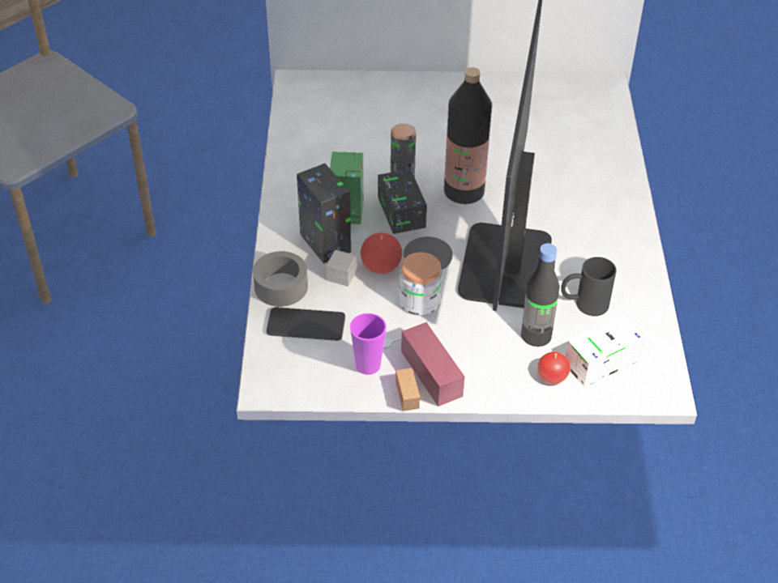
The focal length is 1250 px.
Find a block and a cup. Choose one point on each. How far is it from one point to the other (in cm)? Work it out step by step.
Block: at (341, 268), depth ≈ 243.8 cm
Cup: at (368, 342), depth ≈ 223.1 cm
Offset in the image plane ≈ 14.7 cm
Depth offset = 243.8 - 223.1 = 20.7 cm
Straight-line distance = sqrt(offset in the image plane^2 + depth offset^2) = sqrt(14.7^2 + 20.7^2) = 25.4 cm
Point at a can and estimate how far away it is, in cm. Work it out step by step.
Location: (403, 147)
Edge pixels: (402, 169), (403, 123)
Size in the image = sqrt((403 - 402)^2 + (169 - 123)^2) = 46 px
Real size ≈ 9.8 cm
Distance from the camera = focal length * real size / size in the image = 1250 * 9.8 / 46 = 266.3 cm
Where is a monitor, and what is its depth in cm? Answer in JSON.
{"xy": [516, 203], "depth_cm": 234.7}
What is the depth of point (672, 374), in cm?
232.0
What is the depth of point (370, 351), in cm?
225.5
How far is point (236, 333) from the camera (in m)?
3.449
